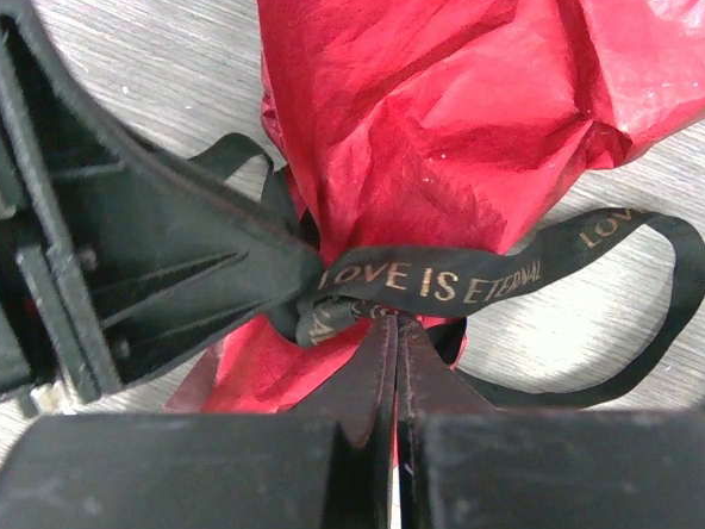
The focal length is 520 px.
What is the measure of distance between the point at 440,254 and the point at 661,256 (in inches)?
5.92

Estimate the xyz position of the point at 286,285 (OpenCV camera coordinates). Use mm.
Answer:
(-22, 7, 178)

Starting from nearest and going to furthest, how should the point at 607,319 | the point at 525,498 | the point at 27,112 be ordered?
the point at 525,498 → the point at 27,112 → the point at 607,319

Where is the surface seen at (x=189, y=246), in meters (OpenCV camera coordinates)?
(-0.047, -0.005, 0.156)

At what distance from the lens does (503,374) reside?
0.871ft

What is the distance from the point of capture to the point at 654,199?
0.241 metres

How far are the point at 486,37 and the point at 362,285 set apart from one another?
0.088 meters

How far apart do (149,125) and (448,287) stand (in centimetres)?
20.4

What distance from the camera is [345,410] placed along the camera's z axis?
81mm

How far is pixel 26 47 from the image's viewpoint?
0.362ft

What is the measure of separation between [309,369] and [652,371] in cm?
18.2

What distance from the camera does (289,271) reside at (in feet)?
0.581

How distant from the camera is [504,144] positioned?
16.4cm

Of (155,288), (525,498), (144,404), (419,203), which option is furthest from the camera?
(144,404)

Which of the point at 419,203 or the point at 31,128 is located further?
the point at 419,203

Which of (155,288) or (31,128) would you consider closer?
(31,128)

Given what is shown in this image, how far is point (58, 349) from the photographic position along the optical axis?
0.438 feet

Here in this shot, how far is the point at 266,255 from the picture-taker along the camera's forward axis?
17.1 cm

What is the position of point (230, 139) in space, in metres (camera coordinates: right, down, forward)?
(-0.062, -0.064, 0.272)

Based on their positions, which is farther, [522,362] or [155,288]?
[522,362]

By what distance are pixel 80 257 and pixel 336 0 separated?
0.376 feet

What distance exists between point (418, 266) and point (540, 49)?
0.079 meters

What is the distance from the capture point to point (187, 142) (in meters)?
0.284
